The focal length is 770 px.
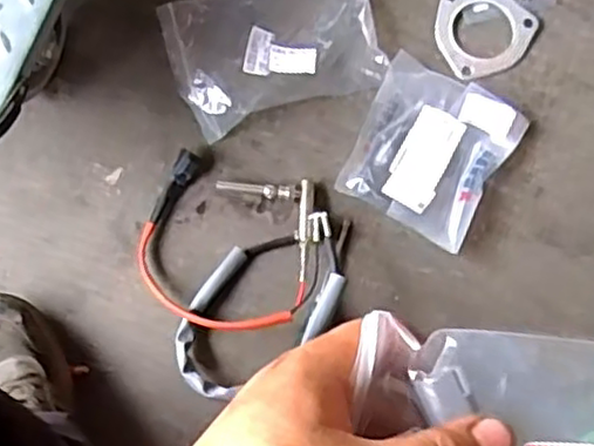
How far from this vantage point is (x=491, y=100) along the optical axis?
0.833 meters

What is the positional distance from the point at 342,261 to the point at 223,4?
0.295 metres

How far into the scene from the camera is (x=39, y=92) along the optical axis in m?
0.801

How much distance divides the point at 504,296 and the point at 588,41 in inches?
11.99

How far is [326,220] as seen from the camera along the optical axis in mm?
776

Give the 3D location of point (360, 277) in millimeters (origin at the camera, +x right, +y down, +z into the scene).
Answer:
(62, 56, 795)

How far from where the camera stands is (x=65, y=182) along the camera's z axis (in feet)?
2.603

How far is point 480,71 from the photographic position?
0.863m

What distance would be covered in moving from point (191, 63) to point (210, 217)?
0.159 meters

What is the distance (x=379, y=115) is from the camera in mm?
833

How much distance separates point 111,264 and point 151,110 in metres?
0.176

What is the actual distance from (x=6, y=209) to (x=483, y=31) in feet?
1.798

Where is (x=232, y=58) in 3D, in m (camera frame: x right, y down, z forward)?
(-0.069, -0.169, 0.797)

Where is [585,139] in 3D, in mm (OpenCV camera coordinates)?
(302, -88, 849)

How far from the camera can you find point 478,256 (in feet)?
2.643

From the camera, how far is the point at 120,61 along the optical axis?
2.771 feet

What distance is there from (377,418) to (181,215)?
0.510 meters

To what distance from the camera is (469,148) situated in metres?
0.816
